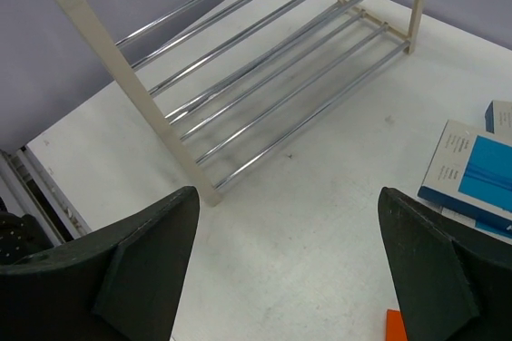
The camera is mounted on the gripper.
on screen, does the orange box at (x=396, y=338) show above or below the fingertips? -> The orange box at (x=396, y=338) appears below the fingertips in the shot.
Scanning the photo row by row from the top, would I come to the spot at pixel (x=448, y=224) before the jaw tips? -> No.
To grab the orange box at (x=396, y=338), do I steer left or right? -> Should be right.
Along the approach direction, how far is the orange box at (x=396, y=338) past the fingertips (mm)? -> Around 8 mm forward.
